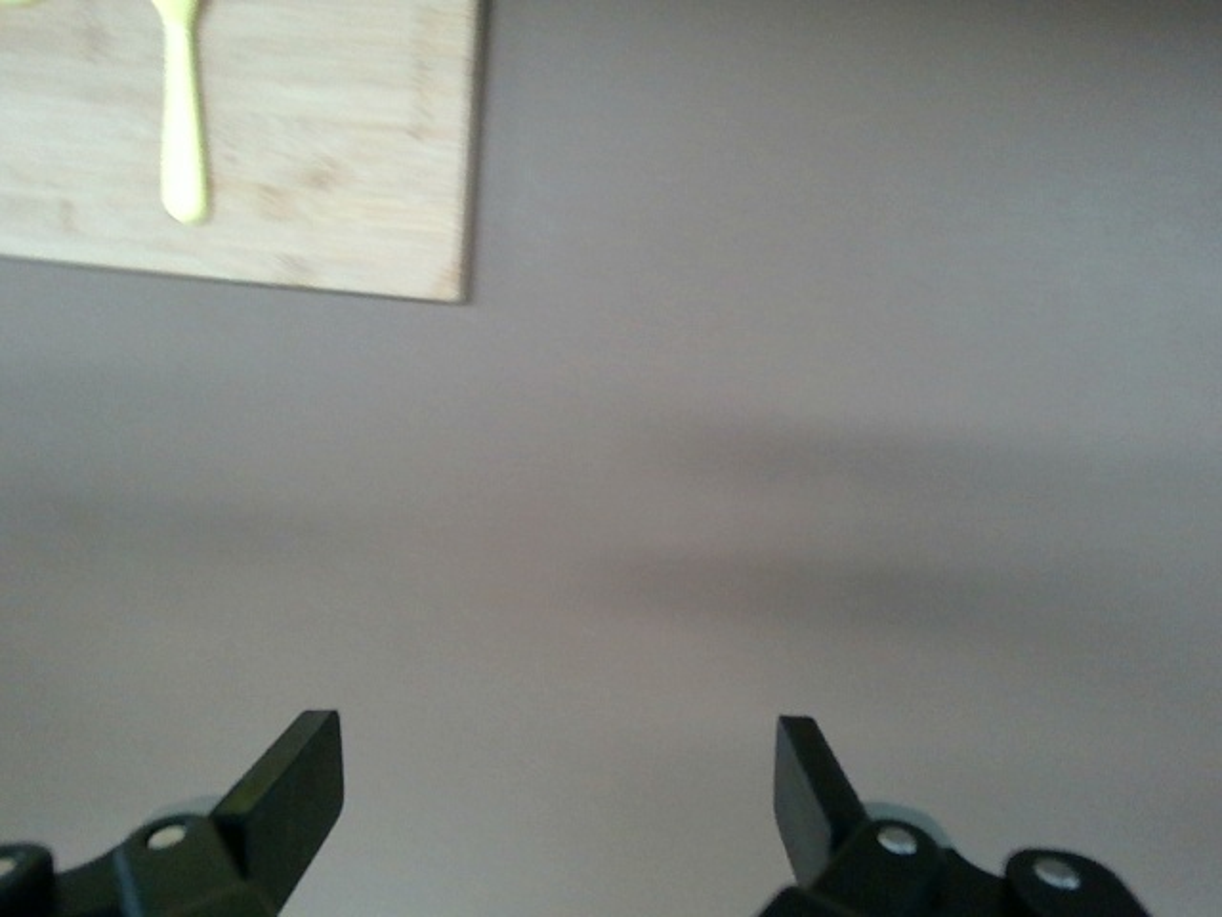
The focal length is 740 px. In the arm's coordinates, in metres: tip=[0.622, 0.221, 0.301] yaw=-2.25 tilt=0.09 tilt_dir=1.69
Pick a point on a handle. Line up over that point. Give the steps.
Handle: at (184, 172)
Spot straight below the gripper: (623, 469)
Gap right in the image ≈ -0.252 m
Gap up in the image ≈ 0.181 m
Image right, in the arm's axes = (cos(yaw), sin(yaw)) = (cos(-2.25), sin(-2.25)) = (-0.628, -0.778)
Image up, in the arm's axes = (-sin(yaw), cos(yaw)) = (0.778, -0.628)
Move = gap right × image right + gap up × image up = -0.252 × (-0.628, -0.778) + 0.181 × (0.778, -0.628) = (0.299, 0.082) m
New position = tip + move = (0.622, 0.221) + (0.299, 0.082) = (0.921, 0.303) m
Length of the move = √(0.299² + 0.082²) = 0.310 m
Already lined up (within 0.02 m)? 0.310 ≥ 0.02, so no
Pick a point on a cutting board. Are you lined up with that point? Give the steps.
Cutting board: at (337, 104)
Spot straight below the gripper: (623, 469)
Gap right in the image ≈ -0.159 m
Gap up in the image ≈ 0.216 m
Image right, in the arm's axes = (cos(yaw), sin(yaw)) = (cos(-2.25), sin(-2.25)) = (-0.628, -0.778)
Image up, in the arm's axes = (-sin(yaw), cos(yaw)) = (0.778, -0.628)
Move = gap right × image right + gap up × image up = -0.159 × (-0.628, -0.778) + 0.216 × (0.778, -0.628) = (0.268, -0.012) m
New position = tip + move = (0.622, 0.221) + (0.268, -0.012) = (0.890, 0.209) m
Length of the move = √(0.268² + (-0.012)²) = 0.268 m
Lined up (within 0.02 m)? 0.268 ≥ 0.02, so no
